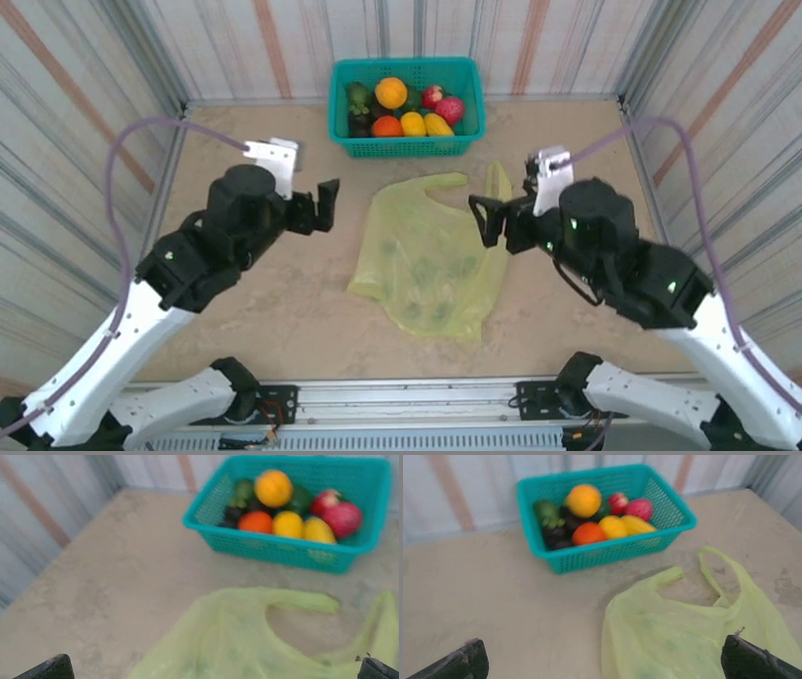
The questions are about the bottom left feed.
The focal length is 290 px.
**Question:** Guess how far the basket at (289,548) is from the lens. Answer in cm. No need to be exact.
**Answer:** The depth is 53 cm.

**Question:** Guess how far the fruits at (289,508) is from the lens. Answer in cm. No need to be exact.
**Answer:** The depth is 61 cm.

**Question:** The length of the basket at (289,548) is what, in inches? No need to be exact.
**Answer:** About 14 in.

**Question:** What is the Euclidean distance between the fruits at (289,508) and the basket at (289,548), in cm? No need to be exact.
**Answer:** It comes to 13 cm.

